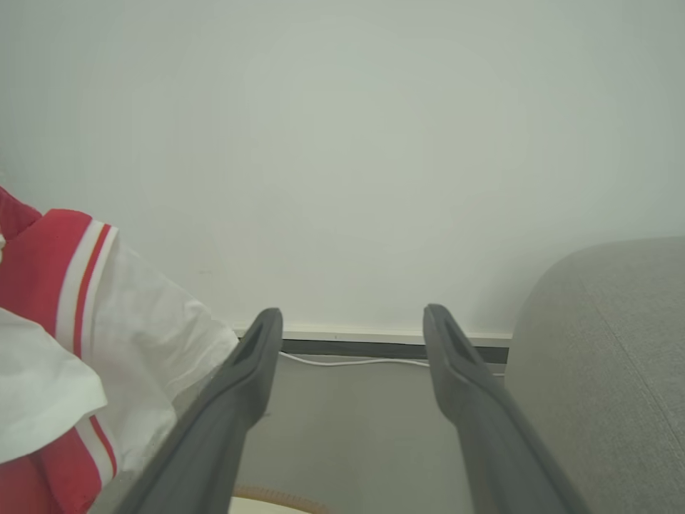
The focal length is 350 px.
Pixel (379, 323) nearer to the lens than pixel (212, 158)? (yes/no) no
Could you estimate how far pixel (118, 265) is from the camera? 209 mm
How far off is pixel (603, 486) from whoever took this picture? 231 mm
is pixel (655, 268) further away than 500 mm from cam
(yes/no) no
